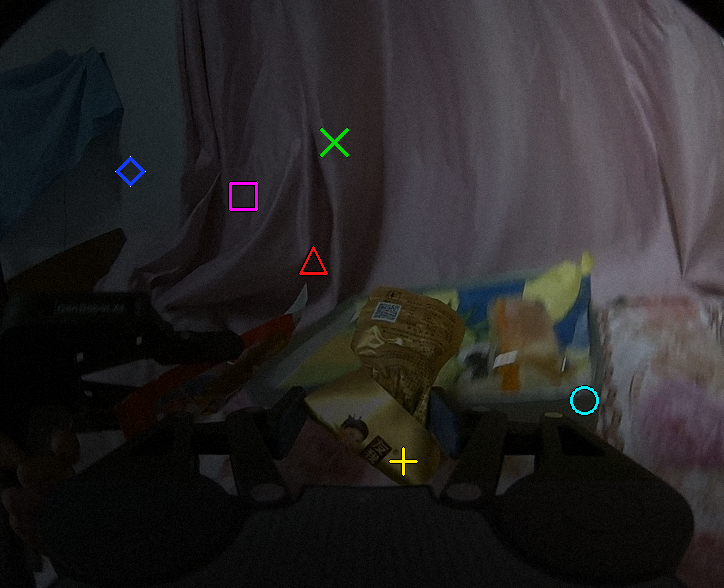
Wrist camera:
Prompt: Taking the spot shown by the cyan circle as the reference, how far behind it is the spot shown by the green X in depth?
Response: Approximately 30.0 centimetres.

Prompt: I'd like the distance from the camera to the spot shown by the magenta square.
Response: It's about 58.2 centimetres away.

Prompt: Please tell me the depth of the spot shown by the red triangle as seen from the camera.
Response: It's about 54.7 centimetres away.

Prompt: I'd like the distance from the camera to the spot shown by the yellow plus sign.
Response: That's 11.5 centimetres.

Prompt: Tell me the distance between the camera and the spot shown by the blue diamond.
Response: It's 106.8 centimetres away.

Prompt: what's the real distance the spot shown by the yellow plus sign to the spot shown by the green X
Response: The distance is about 48.0 centimetres.

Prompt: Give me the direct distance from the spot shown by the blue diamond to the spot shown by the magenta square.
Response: Close to 98.7 centimetres.

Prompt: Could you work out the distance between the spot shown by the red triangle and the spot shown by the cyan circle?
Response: I get 46.0 centimetres.

